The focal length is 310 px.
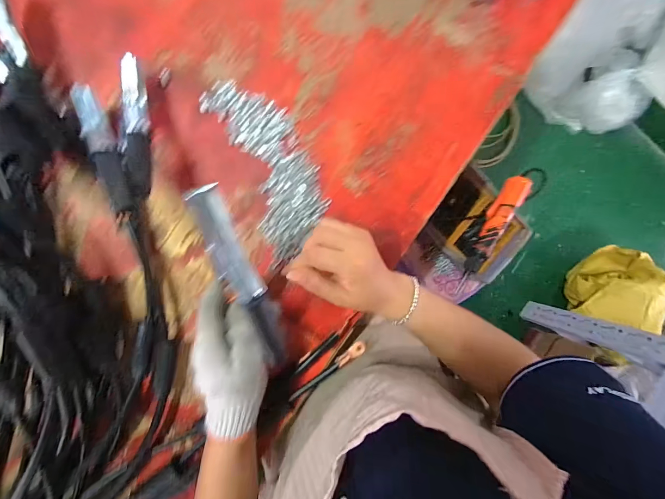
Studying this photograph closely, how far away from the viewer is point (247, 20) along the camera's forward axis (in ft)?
1.143

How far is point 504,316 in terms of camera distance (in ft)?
4.322

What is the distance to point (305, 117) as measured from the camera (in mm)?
358

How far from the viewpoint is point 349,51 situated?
0.365 m

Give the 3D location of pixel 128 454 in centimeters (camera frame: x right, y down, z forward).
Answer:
(-22.9, 22.9, 34.2)

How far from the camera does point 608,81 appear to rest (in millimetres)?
1201

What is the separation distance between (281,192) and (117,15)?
25.8 centimetres

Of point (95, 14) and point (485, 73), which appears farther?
point (485, 73)

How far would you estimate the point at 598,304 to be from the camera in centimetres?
122.2

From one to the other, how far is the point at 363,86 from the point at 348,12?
0.087m

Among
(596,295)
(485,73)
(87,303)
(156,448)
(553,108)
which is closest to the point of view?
(87,303)

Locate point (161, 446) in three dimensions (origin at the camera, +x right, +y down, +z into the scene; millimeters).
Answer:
(-197, 228, 353)

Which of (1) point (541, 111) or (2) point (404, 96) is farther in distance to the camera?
(1) point (541, 111)

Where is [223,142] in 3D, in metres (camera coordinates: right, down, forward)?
(-0.124, -0.122, 0.348)

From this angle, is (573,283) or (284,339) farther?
(573,283)

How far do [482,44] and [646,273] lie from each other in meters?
1.400

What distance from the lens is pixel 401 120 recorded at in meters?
0.376

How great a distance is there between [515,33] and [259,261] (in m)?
0.442

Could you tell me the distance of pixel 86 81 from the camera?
317 mm

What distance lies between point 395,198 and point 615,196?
1690mm

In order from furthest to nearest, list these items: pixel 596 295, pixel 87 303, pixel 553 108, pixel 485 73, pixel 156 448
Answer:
pixel 553 108, pixel 596 295, pixel 485 73, pixel 156 448, pixel 87 303

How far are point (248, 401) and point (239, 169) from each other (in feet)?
0.798

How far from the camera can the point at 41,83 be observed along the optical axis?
0.983ft
